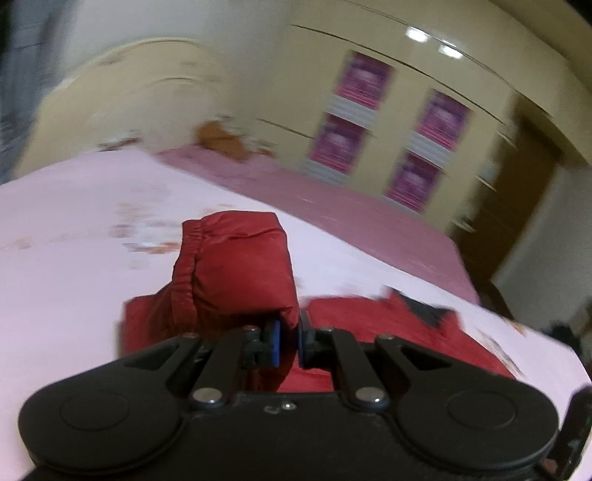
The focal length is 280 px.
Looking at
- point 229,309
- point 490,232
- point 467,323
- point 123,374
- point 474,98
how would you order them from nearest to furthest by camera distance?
1. point 123,374
2. point 229,309
3. point 467,323
4. point 474,98
5. point 490,232

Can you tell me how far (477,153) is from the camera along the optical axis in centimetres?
187.3

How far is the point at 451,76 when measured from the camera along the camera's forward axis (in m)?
1.642

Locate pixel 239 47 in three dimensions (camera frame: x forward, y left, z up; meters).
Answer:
(1.385, 0.324, 1.295)

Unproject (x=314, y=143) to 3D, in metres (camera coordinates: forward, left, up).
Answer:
(2.235, -0.201, 0.919)

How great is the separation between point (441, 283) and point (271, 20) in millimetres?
2052

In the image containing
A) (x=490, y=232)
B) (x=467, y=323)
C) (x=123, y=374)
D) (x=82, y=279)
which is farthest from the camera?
(x=490, y=232)

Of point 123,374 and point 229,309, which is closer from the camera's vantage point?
point 123,374

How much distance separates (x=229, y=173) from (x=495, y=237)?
9.533 feet

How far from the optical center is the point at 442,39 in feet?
4.913

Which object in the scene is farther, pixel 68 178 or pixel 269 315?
pixel 68 178

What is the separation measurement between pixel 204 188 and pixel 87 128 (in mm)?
666

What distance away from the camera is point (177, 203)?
1.549ft

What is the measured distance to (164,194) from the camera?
1.586 feet

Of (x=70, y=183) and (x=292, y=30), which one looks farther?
(x=292, y=30)

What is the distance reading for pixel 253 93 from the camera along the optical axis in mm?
1893

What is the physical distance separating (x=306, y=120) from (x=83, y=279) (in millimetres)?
2243

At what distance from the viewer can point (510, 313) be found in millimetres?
2355

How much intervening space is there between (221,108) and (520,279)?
345.8cm

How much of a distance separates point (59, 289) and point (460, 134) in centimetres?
256.3

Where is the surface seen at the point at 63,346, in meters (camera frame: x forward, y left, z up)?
(0.188, 0.223, -0.094)

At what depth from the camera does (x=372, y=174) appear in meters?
2.235

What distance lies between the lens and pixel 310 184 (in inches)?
68.54
